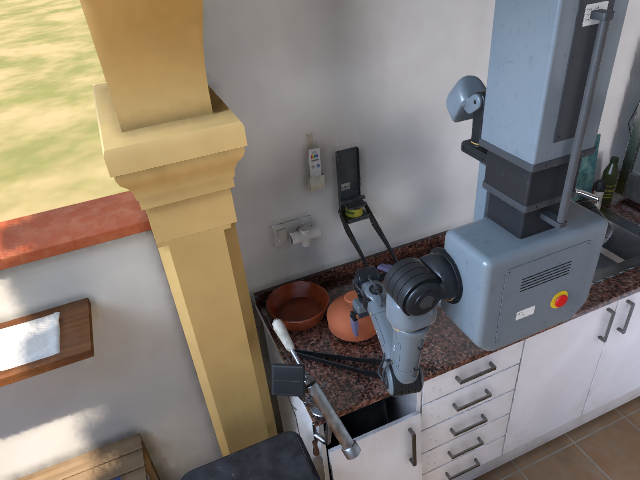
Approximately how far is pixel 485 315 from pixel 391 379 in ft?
1.148

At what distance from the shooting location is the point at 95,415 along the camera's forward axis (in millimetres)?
1968

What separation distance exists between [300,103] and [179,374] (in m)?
1.168

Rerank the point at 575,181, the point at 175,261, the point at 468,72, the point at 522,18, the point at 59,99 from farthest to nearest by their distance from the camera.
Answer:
the point at 59,99 → the point at 468,72 → the point at 175,261 → the point at 575,181 → the point at 522,18

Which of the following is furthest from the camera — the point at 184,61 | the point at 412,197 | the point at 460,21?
the point at 412,197

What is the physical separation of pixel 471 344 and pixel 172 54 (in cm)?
129.4

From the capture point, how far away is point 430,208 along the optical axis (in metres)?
2.134

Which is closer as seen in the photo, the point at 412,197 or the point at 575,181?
the point at 575,181

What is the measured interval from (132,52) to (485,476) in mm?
2204

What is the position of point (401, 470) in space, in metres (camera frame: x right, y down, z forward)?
(0.296, 0.836, 1.835)

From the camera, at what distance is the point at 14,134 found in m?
7.181

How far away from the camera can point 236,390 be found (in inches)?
68.83

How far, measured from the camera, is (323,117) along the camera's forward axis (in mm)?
1729

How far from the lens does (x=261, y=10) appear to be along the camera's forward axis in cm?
148.0

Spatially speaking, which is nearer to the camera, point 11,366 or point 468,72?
point 11,366

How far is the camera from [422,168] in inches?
79.17

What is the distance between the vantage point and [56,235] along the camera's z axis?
1.592 meters

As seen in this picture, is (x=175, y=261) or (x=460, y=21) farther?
(x=460, y=21)

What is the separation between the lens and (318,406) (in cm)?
146.6

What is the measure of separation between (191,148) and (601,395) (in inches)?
83.72

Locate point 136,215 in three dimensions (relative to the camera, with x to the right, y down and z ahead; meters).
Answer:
(-0.602, -0.080, 1.659)

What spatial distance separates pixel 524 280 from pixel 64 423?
1.760m

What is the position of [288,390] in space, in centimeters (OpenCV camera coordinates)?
(-9.1, 43.4, 145.8)
